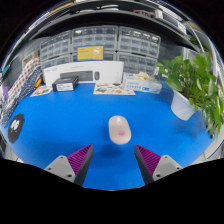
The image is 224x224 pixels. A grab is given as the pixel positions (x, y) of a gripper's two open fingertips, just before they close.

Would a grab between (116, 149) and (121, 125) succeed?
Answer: No

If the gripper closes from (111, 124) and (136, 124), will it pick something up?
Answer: No

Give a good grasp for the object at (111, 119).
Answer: [[104, 130], [131, 130]]

